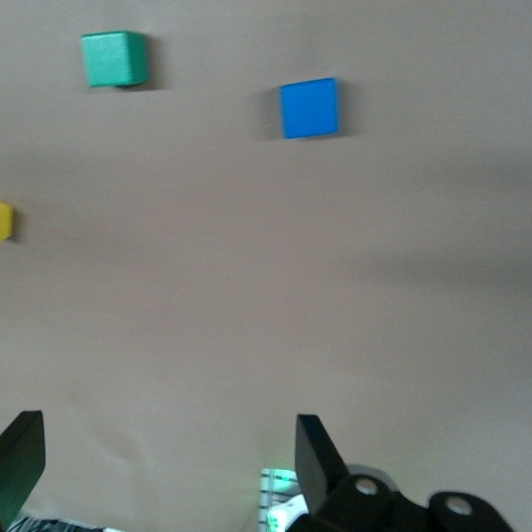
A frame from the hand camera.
To line up with the blue cube at x=309, y=102, the gripper must shift right.
In end-effector coordinates, the vertical delta from the gripper's pointing axis to the blue cube at x=309, y=102 is 187 millimetres up.
In the gripper's forward direction, the gap from the tips to the blue cube at x=309, y=102 measures 262 millimetres.
